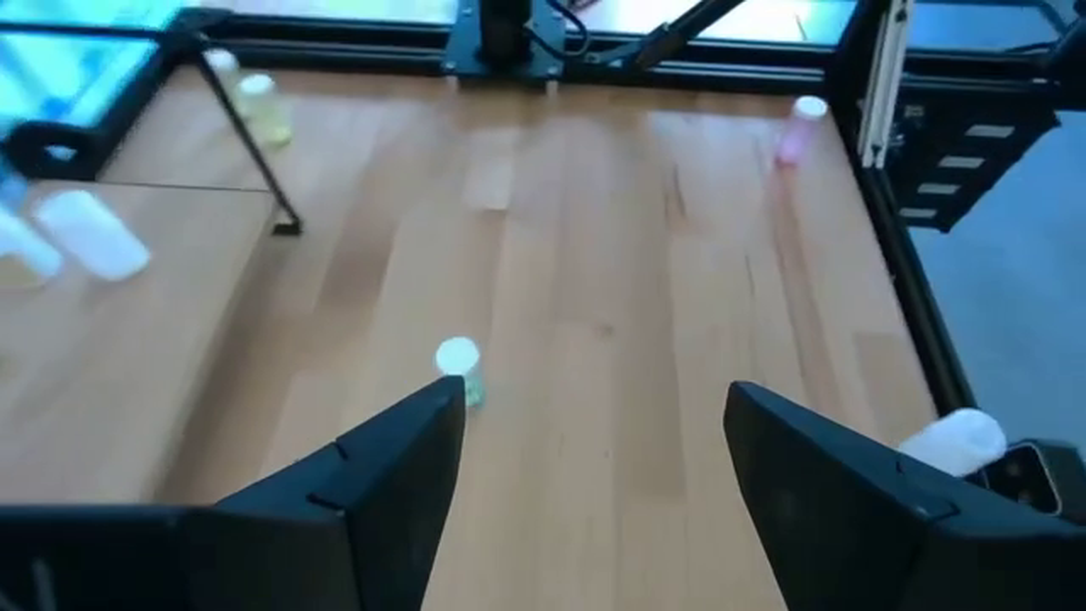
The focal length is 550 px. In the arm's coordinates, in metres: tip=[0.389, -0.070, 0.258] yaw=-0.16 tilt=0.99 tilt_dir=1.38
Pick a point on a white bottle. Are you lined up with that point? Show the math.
White bottle: pixel (80, 223)
Going straight down, the gripper lands at: (548, 609)
Gap right in the image ≈ -0.303 m
Gap up in the image ≈ 0.200 m
Image right, in the arm's axes = (cos(yaw), sin(yaw)) = (cos(-0.16), sin(-0.16)) = (0.987, -0.159)
Image up, in the arm's axes = (-sin(yaw), cos(yaw)) = (0.159, 0.987)
Move = gap right * image right + gap up * image up = -0.303 * (0.987, -0.159) + 0.200 * (0.159, 0.987) = (-0.267, 0.246) m
Goal = tip + move = (0.389, -0.070) + (-0.267, 0.246) = (0.122, 0.176) m
Distance to move = sqrt((-0.267)^2 + 0.246^2) = 0.363 m
Lined up (within 0.02 m)? 0.363 >= 0.02, so no
